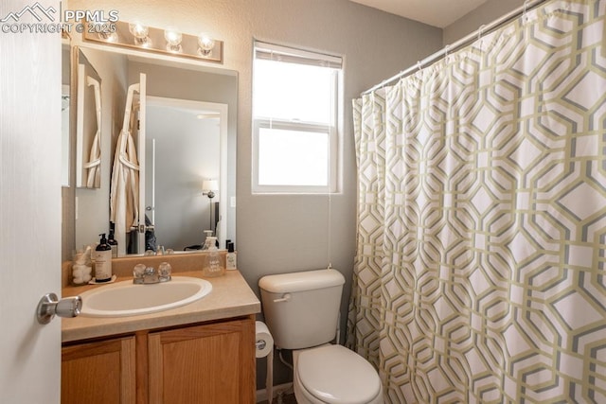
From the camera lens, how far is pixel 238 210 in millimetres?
1655

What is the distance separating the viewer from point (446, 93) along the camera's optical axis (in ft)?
4.16

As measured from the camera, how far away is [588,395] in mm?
824

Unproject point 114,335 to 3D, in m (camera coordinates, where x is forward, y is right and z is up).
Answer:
(0.99, -0.65, -0.46)

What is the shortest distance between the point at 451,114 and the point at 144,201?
4.98ft

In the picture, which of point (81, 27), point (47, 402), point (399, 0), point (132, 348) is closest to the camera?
point (47, 402)

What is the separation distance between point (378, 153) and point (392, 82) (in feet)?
1.79

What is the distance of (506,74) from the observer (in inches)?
40.0

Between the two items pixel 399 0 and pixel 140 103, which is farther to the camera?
pixel 399 0

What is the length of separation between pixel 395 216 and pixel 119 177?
4.74ft

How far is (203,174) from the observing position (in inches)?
61.6

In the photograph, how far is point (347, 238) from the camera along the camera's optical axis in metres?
1.93

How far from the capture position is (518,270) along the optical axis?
98cm

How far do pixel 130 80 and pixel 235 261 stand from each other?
107 cm

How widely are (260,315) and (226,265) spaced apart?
393mm

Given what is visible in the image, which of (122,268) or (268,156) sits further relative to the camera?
(268,156)

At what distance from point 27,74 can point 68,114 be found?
32.4 inches

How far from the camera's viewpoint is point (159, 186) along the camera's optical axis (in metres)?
1.49

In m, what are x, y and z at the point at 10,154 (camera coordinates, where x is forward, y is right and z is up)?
(0.57, -0.58, 0.09)

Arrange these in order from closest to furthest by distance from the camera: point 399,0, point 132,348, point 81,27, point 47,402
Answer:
point 47,402 → point 132,348 → point 81,27 → point 399,0

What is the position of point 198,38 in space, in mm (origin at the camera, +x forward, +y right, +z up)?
(1542, -562, 880)

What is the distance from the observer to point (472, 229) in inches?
45.7

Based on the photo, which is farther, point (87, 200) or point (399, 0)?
point (399, 0)
